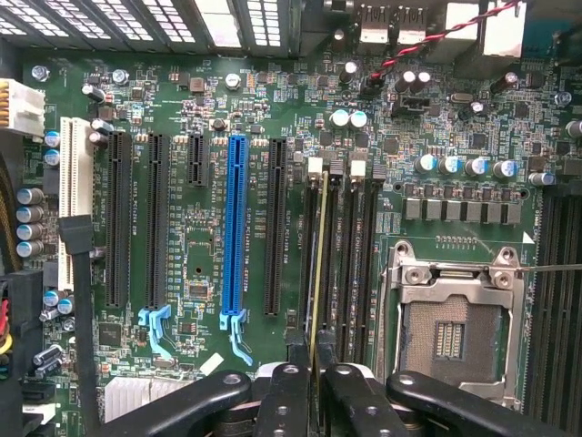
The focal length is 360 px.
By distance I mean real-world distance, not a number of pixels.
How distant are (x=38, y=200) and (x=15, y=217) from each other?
0.045 ft

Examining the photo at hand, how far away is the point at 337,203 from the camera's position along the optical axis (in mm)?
186

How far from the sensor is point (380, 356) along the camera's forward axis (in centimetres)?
19.0

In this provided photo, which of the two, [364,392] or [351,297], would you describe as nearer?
[364,392]

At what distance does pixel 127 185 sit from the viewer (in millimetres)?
184

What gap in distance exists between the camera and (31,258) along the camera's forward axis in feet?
0.624

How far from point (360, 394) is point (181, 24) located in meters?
0.158

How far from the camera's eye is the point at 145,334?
0.193 meters

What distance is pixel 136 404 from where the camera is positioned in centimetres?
18.4

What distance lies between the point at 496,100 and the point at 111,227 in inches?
8.24

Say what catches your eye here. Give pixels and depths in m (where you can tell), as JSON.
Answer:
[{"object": "empty processor socket", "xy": [452, 328], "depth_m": 0.189}, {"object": "ram", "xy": [320, 265]}]

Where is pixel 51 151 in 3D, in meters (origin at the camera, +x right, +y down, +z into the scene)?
(-0.121, -0.036, 0.179)

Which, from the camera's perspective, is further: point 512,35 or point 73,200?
point 73,200

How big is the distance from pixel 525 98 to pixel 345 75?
9.6cm

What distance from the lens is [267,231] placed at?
182 millimetres

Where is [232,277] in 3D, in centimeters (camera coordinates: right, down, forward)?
(-3.0, 2.8, 18.4)

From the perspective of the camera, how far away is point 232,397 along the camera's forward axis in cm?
8.9

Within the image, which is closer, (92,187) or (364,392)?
(364,392)
